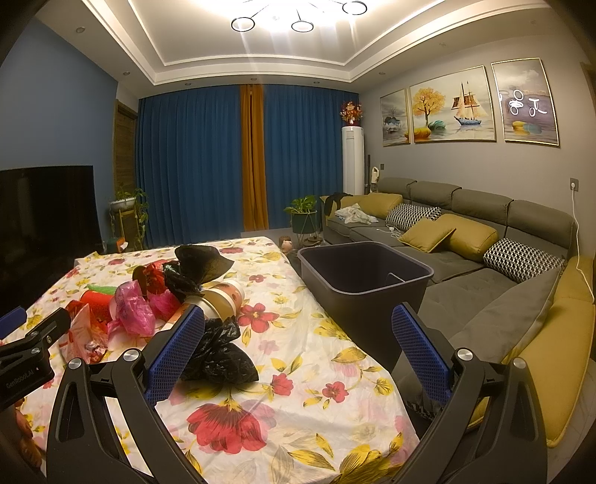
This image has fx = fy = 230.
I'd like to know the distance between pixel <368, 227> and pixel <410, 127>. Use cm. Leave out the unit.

148.5

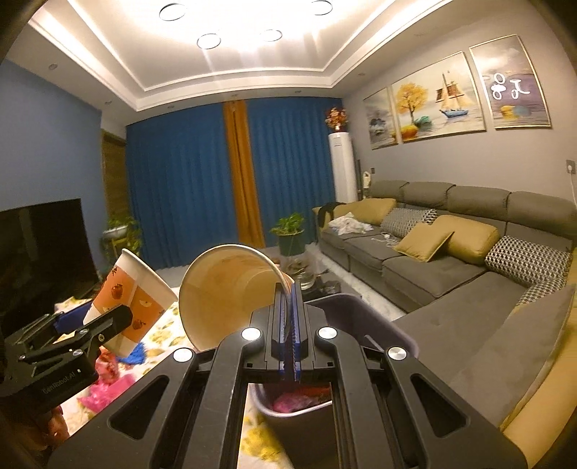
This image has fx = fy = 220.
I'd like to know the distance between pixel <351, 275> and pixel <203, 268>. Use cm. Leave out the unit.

221.2

